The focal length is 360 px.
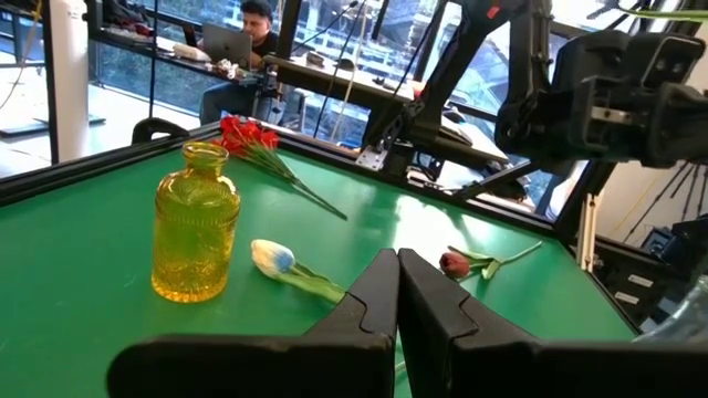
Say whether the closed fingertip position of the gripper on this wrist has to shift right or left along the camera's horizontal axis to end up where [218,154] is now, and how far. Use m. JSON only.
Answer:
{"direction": "left", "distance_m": 0.121}

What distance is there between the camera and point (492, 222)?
707 mm

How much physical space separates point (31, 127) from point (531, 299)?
10.574 feet

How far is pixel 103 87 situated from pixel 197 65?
88.26 inches

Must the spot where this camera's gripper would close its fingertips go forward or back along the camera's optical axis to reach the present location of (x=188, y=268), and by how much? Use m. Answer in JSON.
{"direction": "forward", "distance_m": 0.179}

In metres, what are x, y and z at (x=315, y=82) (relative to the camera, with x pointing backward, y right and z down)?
(-1.063, -0.122, -0.358)

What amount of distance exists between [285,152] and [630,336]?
0.638 metres

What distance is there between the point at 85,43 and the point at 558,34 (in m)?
2.178

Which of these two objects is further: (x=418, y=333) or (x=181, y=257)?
(x=181, y=257)

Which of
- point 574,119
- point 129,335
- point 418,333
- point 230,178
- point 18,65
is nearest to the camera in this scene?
point 418,333

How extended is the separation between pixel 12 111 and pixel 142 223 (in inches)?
128.58

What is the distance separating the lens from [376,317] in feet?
0.213

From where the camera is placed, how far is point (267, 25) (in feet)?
8.045

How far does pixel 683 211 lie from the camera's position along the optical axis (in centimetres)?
299.0

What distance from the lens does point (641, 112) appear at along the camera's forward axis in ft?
0.971

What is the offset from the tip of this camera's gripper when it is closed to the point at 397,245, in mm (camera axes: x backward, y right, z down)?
(-397, 47, 42)

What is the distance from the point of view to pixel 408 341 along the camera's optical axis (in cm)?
8.2

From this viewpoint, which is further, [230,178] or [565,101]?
[230,178]

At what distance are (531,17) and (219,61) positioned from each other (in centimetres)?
201.7

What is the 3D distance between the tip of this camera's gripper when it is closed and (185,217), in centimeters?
21.4

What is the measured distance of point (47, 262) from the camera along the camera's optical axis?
297 mm

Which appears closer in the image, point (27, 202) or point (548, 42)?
point (27, 202)

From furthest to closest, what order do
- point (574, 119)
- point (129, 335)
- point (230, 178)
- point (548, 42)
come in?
1. point (230, 178)
2. point (548, 42)
3. point (574, 119)
4. point (129, 335)

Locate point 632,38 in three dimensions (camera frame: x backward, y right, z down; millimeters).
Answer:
(-343, 267, -160)

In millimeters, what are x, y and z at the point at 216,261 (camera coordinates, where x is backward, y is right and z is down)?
(-299, -118, 49)

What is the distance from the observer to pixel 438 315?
0.065 metres

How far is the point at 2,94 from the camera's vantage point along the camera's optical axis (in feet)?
8.927
